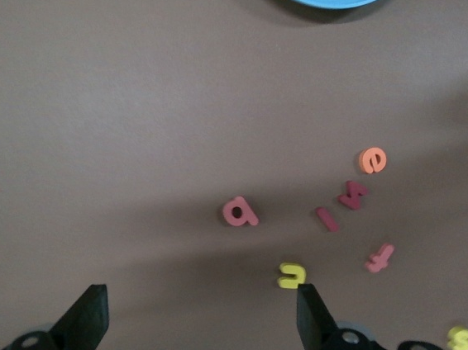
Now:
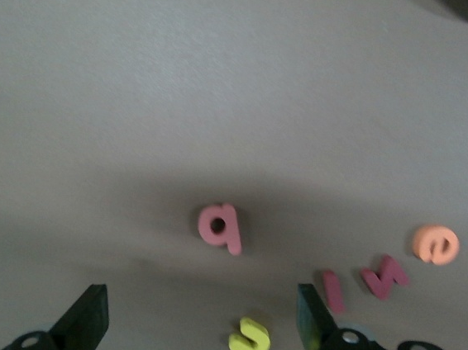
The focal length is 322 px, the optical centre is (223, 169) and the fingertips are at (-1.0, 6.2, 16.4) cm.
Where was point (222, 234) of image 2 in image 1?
[242, 216]
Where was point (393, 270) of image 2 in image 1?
[355, 188]
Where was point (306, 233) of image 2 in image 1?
[293, 191]
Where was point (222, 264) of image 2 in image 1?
[251, 235]
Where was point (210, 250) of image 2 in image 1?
[239, 229]
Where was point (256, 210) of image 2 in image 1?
[256, 192]
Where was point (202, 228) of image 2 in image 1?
[227, 218]
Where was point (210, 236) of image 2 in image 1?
[235, 221]
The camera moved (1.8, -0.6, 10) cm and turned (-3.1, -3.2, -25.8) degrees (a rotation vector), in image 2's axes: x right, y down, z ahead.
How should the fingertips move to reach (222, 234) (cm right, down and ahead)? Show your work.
Match in image 1: (242, 216)
Lens distortion: small
With the camera's turn undone = (242, 216) rotated by (3.1, 3.2, 25.8) degrees = (241, 207)
Shift in y = 207 − 234 = -27 px
Pixels from centre = 207 − 169 = 38 px
Depth = (focal length × move down − pixels from centre × move ahead) ÷ shift = (322 × (-0.6) − 38 × 10) ÷ (-27) = (-193.2 − 380) ÷ (-27) = -573.2 ÷ (-27) = 21.2 cm
Right of the camera = (x − centre x) × depth ÷ focal length = (222 − 223) × 21.2 ÷ 322 = -0.1 cm
Down from the camera = (y − centre y) × depth ÷ focal length = (234 − 169) × 21.2 ÷ 322 = 4.3 cm
Offset = (right, down, depth) − fingertips = (-0.1, 4.3, 21.2) − (-1.0, 6.2, 16.4) = (0.9, -1.9, 4.8) cm
Is that point where the fingertips would close? no
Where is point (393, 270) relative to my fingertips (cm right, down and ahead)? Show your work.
Match in image 1: (355, 188)
Lens distortion: small
With the camera's turn undone = (355, 188) rotated by (3.1, 3.2, 25.8) degrees = (357, 232)
Shift in y = 232 − 270 = -38 px
Pixels from centre = 232 − 169 = 63 px
Depth = (focal length × move down − pixels from centre × move ahead) ÷ shift = (322 × (-0.6) − 63 × 10) ÷ (-38) = (-193.2 − 630) ÷ (-38) = -823.2 ÷ (-38) = 21.7 cm
Right of the camera ≈ 11.6 cm
Down from the camera ≈ 6.9 cm
Offset = (right, down, depth) − fingertips = (11.6, 6.9, 21.7) − (-1.0, 6.2, 16.4) = (12.6, 0.7, 5.3) cm
Is that point where the fingertips would close? no
